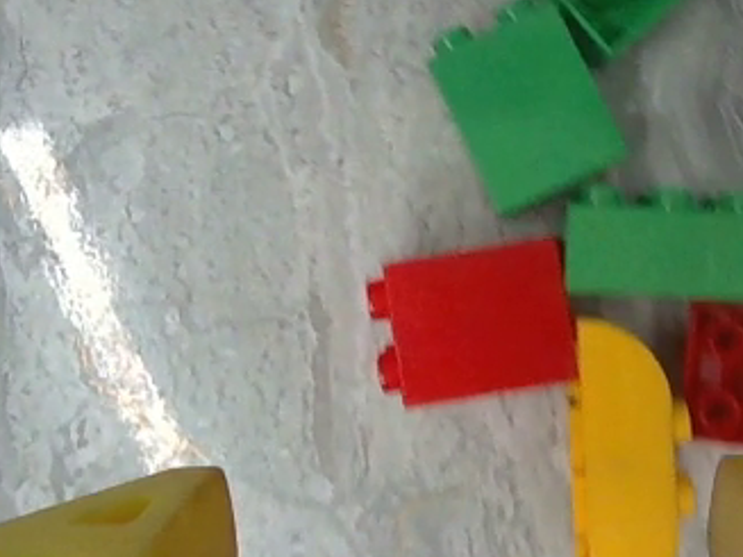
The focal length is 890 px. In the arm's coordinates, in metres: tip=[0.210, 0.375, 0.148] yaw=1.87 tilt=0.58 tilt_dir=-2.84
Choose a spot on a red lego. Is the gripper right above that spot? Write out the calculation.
Red lego: pixel (473, 319)
Going straight down, the gripper lands at: (472, 399)
Gap right in the picture ≈ 0.000 m
Gap up in the picture ≈ 0.017 m
Picture right, in the arm's axes = (cos(yaw), sin(yaw)) = (cos(1.87), sin(1.87)) = (-0.295, 0.956)
Picture up, in the arm's axes = (-sin(yaw), cos(yaw)) = (-0.956, -0.295)
Move = gap right × picture right + gap up × picture up = 0.000 × (-0.295, 0.956) + 0.017 × (-0.956, -0.295) = (-0.016, -0.005) m
Target = tip + move = (0.210, 0.375) + (-0.016, -0.005) = (0.194, 0.370) m
Distance to move = √((-0.016)² + (-0.005)²) = 0.017 m
Lined up (within 0.02 m)? 0.017 < 0.02, so yes
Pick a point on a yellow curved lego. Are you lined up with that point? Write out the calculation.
Yellow curved lego: pixel (623, 499)
Going straight down, the gripper lands at: (472, 399)
Gap right in the picture ≈ 0.031 m
Gap up in the picture ≈ -0.021 m
Picture right, in the arm's axes = (cos(yaw), sin(yaw)) = (cos(1.87), sin(1.87)) = (-0.295, 0.956)
Picture up, in the arm's axes = (-sin(yaw), cos(yaw)) = (-0.956, -0.295)
Move = gap right × picture right + gap up × picture up = 0.031 × (-0.295, 0.956) + (-0.021) × (-0.956, -0.295) = (0.011, 0.036) m
Target = tip + move = (0.210, 0.375) + (0.011, 0.036) = (0.221, 0.411) m
Distance to move = √(0.011² + 0.036²) = 0.038 m
Lined up (within 0.02 m)? 0.038 ≥ 0.02, so no
